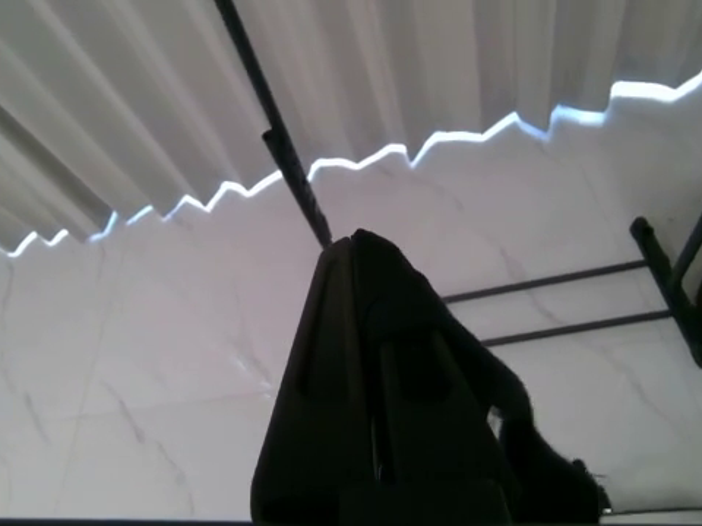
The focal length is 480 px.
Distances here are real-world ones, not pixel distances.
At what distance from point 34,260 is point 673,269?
2.039m

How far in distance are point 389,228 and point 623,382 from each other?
2.316ft

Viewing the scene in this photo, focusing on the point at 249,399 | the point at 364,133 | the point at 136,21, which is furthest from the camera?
the point at 364,133

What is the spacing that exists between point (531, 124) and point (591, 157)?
199mm

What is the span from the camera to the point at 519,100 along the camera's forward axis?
56.96 inches

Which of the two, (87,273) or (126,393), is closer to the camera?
(126,393)

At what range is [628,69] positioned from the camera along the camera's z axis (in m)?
1.404

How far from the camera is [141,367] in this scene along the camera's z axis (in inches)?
55.08

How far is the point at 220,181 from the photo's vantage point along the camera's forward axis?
162.2 cm

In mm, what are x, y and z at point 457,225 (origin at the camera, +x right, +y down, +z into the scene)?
(311, -110, 1433)

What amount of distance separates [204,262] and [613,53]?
1327 millimetres

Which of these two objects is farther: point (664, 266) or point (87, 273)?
point (87, 273)

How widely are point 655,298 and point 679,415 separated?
28.0 centimetres

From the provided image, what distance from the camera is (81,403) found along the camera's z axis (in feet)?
4.489

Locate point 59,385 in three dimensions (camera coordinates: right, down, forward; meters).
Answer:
(-0.915, 0.385, 1.427)

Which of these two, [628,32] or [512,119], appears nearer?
[628,32]

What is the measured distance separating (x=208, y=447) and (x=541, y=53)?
135.4 cm

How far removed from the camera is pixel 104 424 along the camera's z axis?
4.309ft

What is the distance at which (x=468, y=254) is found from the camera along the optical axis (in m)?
1.372

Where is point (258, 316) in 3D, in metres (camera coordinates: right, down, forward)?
(-0.277, 0.160, 1.412)

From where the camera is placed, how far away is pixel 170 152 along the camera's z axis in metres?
1.463

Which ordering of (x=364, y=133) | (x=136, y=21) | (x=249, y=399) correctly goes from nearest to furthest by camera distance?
1. (x=136, y=21)
2. (x=249, y=399)
3. (x=364, y=133)

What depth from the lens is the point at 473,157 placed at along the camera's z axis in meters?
1.555
